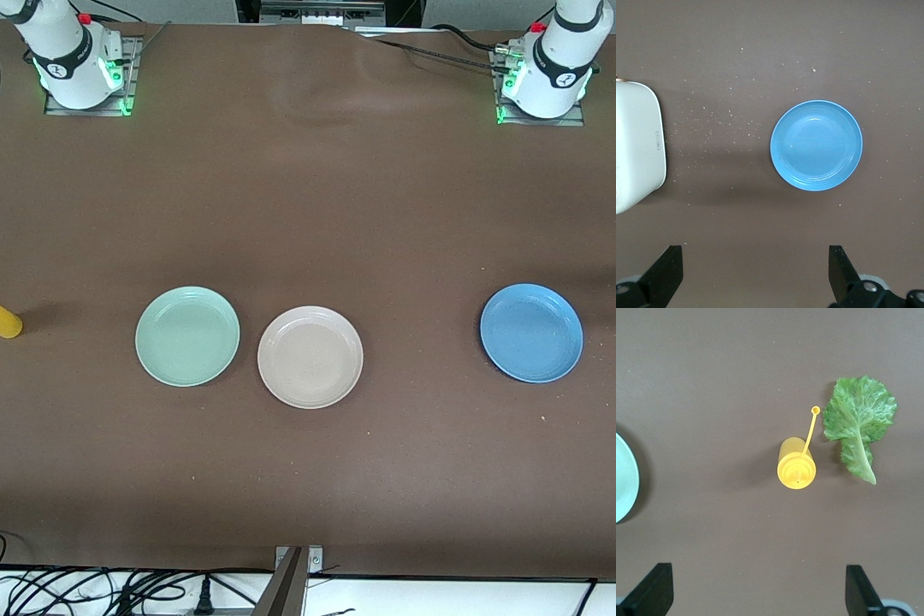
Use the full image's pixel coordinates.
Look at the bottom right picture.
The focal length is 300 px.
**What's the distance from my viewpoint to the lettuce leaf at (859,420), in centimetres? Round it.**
About 46 centimeters from the camera.

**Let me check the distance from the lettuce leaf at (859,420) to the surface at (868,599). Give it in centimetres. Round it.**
Looks like 38 centimeters.

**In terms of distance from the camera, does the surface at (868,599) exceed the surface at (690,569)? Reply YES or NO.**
NO

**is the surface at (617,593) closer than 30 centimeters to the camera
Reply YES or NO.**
NO

